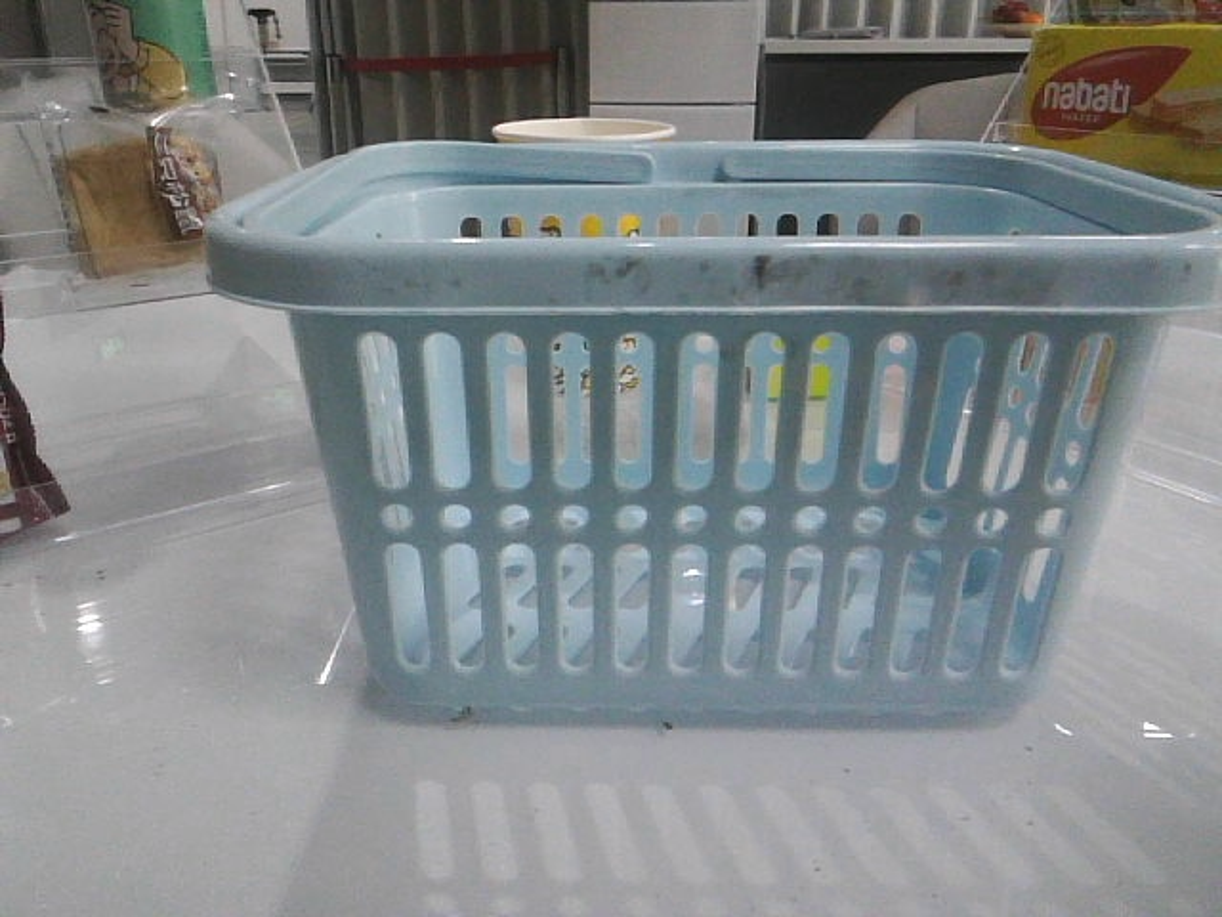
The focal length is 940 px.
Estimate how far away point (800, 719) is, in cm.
34.9
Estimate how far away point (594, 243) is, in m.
0.24
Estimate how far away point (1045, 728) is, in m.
0.34
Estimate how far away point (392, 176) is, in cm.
43.9
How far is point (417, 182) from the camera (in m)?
0.45
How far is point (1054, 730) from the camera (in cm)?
34.2
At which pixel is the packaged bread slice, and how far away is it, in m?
(140, 174), 0.532 m
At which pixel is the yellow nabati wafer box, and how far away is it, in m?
(1138, 94), 0.589 m
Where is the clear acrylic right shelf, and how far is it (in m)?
(1012, 109), 0.656 m
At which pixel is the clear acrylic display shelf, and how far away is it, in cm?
(153, 421), 61.6 cm
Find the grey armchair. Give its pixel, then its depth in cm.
(976, 106), 165.3 cm
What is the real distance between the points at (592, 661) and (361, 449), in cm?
10.9
